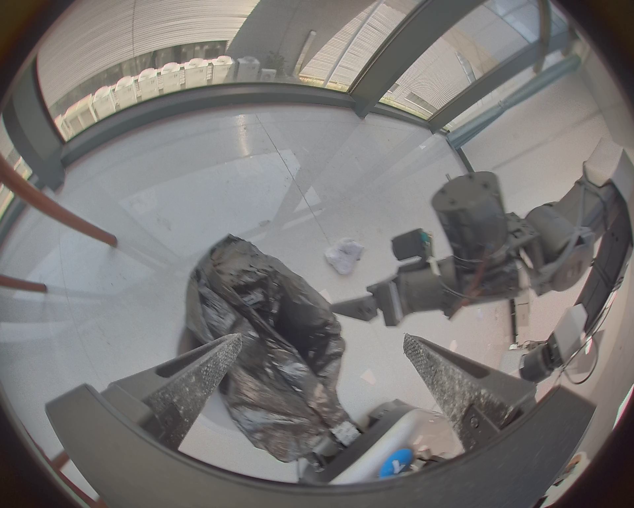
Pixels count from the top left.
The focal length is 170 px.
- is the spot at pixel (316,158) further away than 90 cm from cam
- no
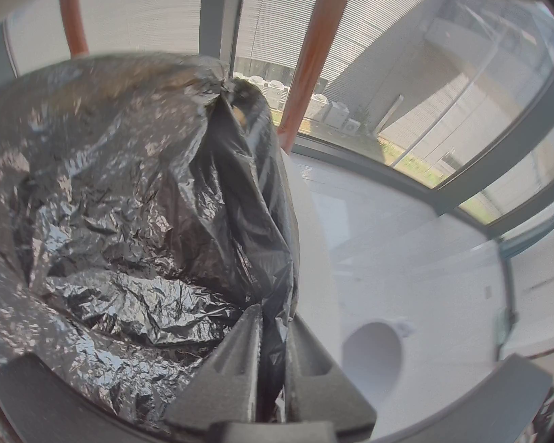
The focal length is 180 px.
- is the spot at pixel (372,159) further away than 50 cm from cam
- yes
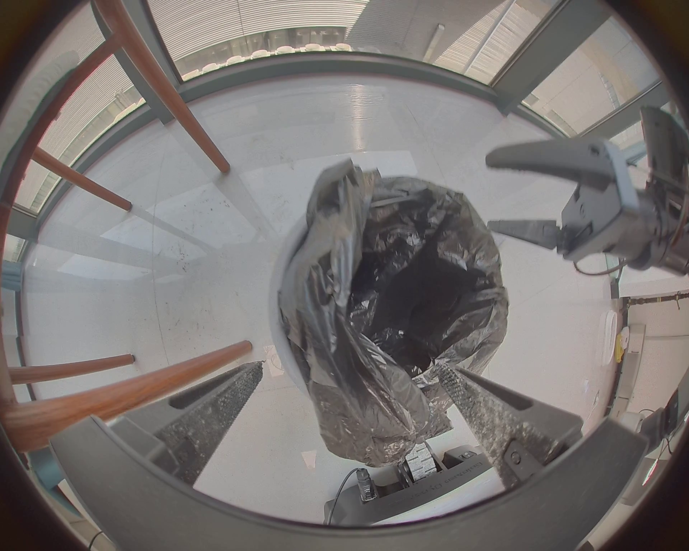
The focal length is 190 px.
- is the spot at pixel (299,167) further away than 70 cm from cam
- no
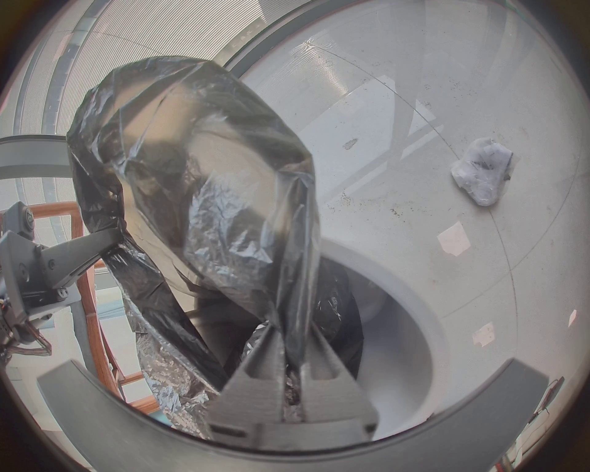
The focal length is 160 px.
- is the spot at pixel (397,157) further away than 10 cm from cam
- yes
